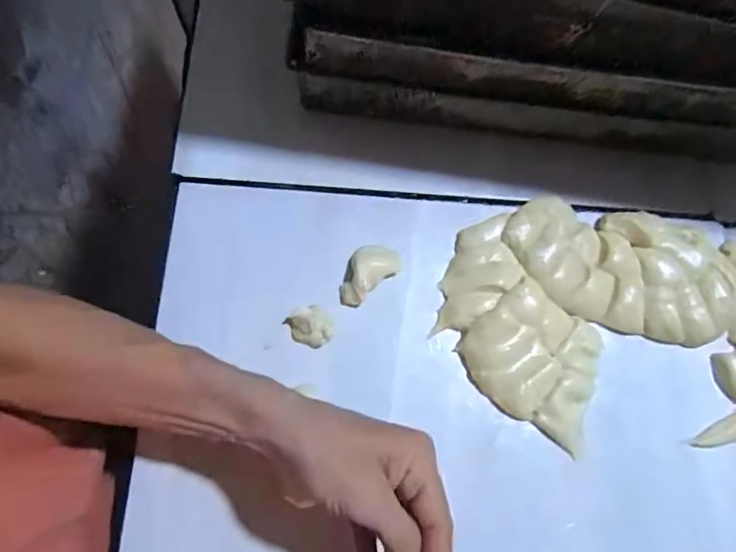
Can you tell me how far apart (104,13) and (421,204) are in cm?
85.1

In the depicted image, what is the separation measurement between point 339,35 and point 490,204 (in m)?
0.19

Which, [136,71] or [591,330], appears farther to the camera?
[136,71]

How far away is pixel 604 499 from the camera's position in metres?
0.41

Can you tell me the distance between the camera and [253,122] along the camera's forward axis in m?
0.56

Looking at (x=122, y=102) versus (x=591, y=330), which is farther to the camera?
(x=122, y=102)

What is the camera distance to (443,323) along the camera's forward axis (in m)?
0.44

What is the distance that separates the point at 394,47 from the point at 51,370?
0.31m

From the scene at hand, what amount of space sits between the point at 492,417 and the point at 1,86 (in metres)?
0.78

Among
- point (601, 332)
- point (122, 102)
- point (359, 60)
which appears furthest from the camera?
point (122, 102)

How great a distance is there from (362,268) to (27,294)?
0.23 metres

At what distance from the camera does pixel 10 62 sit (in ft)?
2.44

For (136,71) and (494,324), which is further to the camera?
(136,71)

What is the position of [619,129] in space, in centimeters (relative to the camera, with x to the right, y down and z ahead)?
(22.6, -13.2, 47.2)

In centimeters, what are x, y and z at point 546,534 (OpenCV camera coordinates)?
(13.6, 19.7, 40.0)

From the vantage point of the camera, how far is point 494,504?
16.08 inches

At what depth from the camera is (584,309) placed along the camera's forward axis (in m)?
0.44

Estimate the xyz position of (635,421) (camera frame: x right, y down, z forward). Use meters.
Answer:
(0.219, 0.119, 0.430)

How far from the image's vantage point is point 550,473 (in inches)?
16.31

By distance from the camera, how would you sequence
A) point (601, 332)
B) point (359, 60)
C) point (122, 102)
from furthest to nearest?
1. point (122, 102)
2. point (601, 332)
3. point (359, 60)

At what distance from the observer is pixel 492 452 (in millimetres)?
415

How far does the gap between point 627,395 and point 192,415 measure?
0.34 m

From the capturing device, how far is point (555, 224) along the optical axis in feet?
1.49
